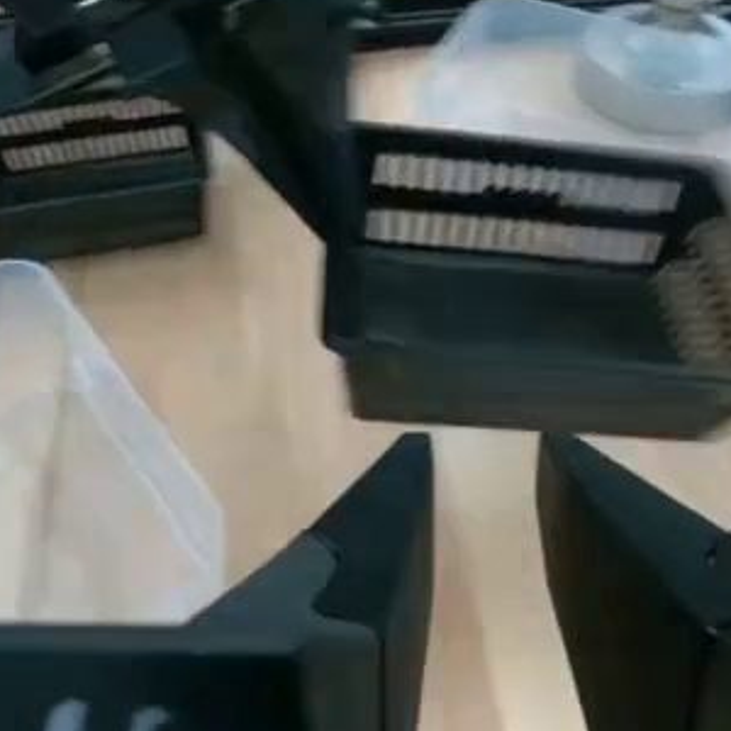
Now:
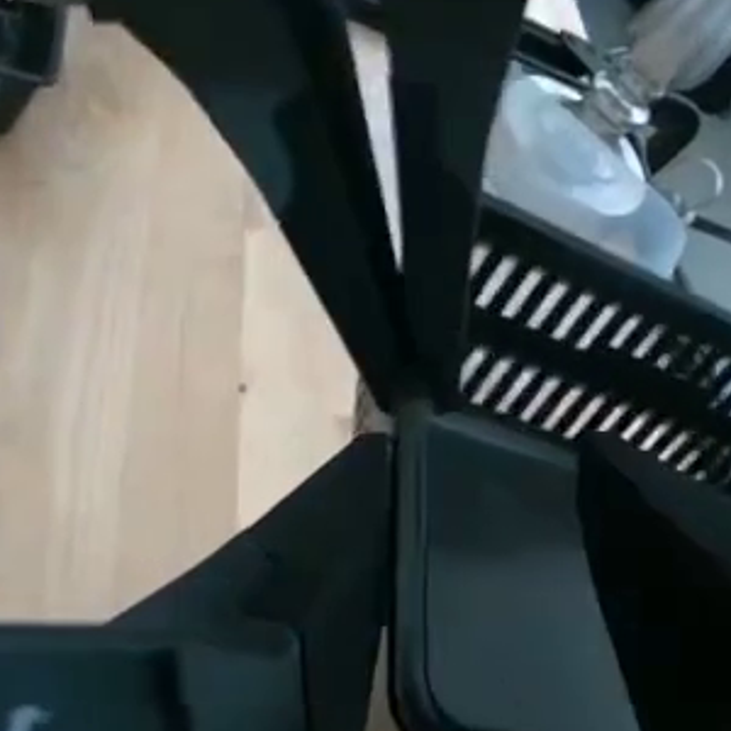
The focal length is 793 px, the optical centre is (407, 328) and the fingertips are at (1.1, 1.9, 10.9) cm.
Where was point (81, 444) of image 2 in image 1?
[309, 416]
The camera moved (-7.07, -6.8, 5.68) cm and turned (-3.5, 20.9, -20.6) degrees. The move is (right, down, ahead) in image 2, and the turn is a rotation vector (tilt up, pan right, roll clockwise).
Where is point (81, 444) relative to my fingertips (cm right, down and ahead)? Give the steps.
In image 1: (309, 416)
Lens distortion: small
Without the rotation = (309, 416) rotated by (3.5, -20.9, 20.6) degrees = (-26, 274)
Parallax in y = 274 − 444 = -170 px
Pixels from centre = 274 − 328 = -54 px
Depth = (focal length × move down − pixels from centre × move ahead) / parallax = (793 × (-6.8) − (-54) × 5.68) / (-170) = (-5392.4 − (-306.72)) / (-170) = -5085.68 / (-170) = 29.9 cm
Right of the camera = (x − centre x) × depth / focal length = (81 − 407) × 29.9 / 793 = -12.3 cm
Down from the camera = (y − centre y) × depth / focal length = (444 − 328) × 29.9 / 793 = 4.4 cm
Offset = (right, down, depth) − fingertips = (-12.3, 4.4, 29.9) − (1.1, 1.9, 10.9) = (-13.4, 2.5, 19.0) cm
Is that point where the fingertips would close? no
